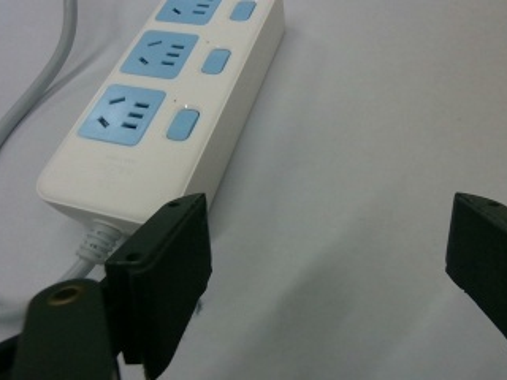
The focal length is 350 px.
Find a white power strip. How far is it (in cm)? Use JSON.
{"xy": [143, 154], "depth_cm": 15.3}
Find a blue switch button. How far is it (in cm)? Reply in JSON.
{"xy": [179, 130], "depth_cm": 15.7}
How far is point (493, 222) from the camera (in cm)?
7.7
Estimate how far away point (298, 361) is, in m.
0.133
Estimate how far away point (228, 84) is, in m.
0.169
